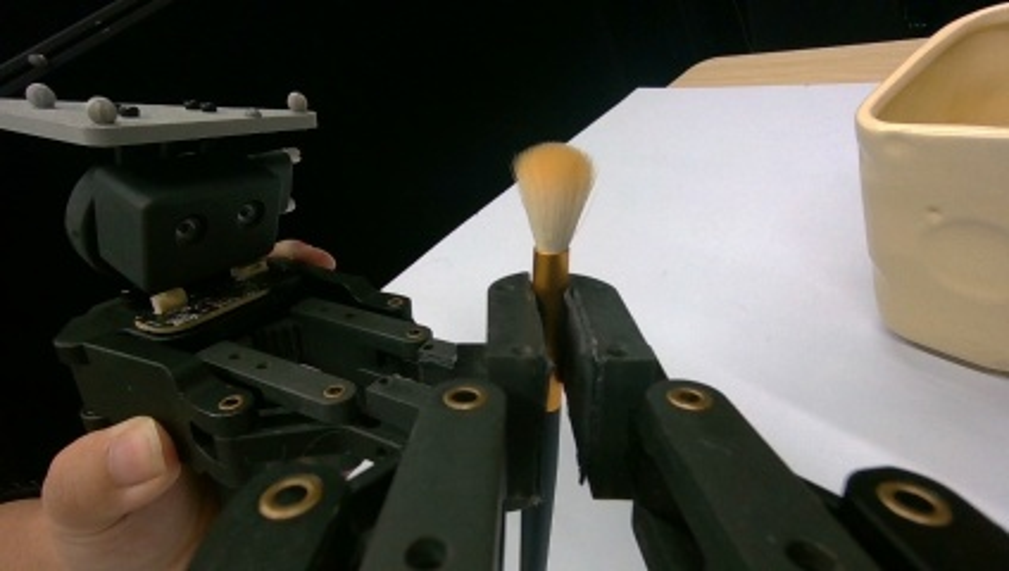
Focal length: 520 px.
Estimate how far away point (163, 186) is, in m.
0.122
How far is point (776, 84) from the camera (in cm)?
49.4
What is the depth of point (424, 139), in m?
1.177
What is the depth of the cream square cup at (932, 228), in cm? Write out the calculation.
Physical size ≈ 12.1 cm
Endpoints: (932, 36), (932, 350)
Size in pixels = 350 − 36 = 314 px
Distance from the camera = focal length × physical size ÷ size in pixels = 520 × 12.1 ÷ 314 = 20.0 cm
